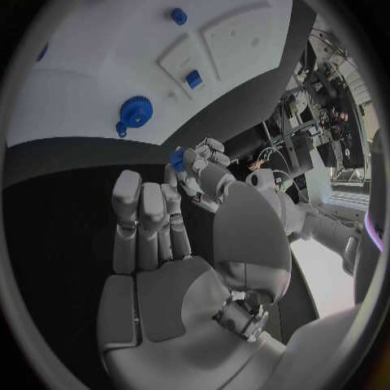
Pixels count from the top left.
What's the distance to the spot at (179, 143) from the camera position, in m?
about 0.418 meters
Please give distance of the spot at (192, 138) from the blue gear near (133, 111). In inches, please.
about 12.1 inches
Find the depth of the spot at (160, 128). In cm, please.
about 26.4 centimeters
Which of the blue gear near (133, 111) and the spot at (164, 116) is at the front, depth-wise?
the blue gear near (133, 111)
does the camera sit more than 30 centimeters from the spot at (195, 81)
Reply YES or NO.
NO
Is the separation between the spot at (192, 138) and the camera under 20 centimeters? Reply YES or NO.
NO
